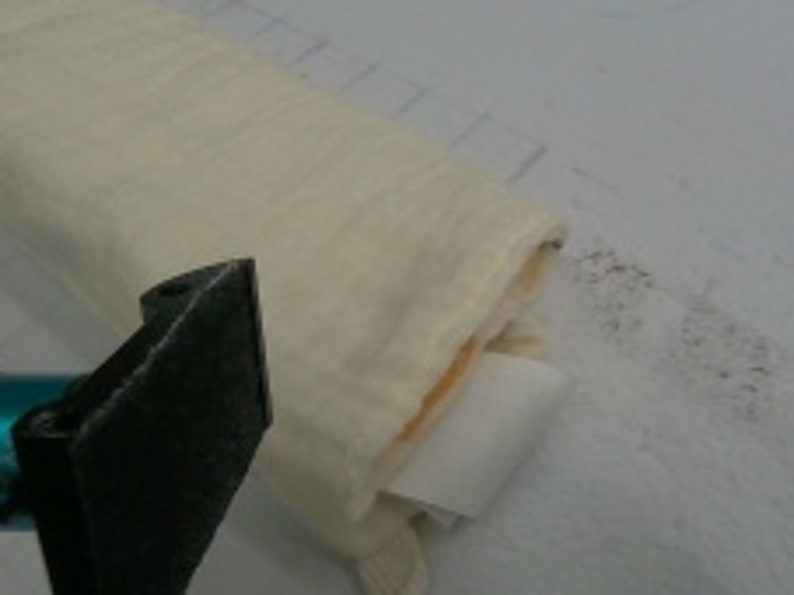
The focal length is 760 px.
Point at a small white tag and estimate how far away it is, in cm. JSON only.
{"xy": [484, 435], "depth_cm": 13.8}
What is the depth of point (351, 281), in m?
0.14
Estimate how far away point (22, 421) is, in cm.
6.4
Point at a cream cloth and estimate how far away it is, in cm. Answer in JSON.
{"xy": [152, 152], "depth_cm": 16.2}
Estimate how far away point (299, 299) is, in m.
0.14
